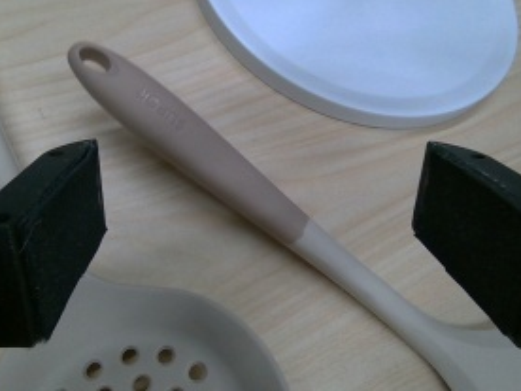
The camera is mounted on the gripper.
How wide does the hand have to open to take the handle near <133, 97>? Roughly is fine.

The real-world width of the handle near <133, 97> is close to 2 cm.

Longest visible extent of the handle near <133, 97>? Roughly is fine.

At full length, the handle near <133, 97> measures close to 12 cm.

